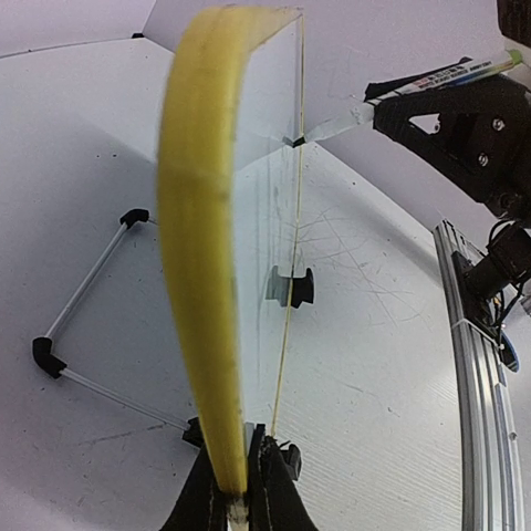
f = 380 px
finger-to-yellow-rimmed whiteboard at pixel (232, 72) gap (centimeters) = 9
